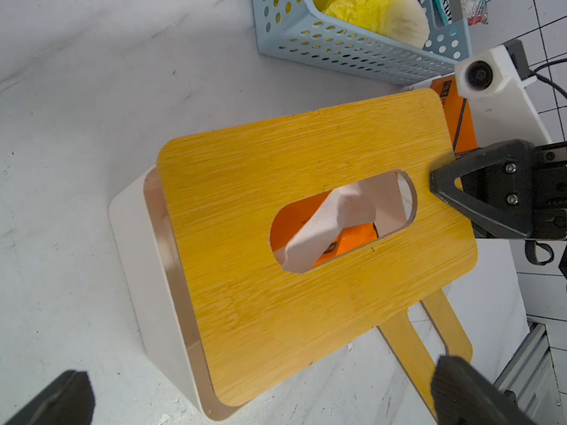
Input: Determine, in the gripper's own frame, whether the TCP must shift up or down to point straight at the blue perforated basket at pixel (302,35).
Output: up
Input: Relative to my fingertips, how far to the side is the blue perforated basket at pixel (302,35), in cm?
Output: right by 5.4
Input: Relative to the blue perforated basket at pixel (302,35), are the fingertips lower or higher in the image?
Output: lower
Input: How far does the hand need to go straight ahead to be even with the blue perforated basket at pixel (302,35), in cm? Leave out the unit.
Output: 27.0
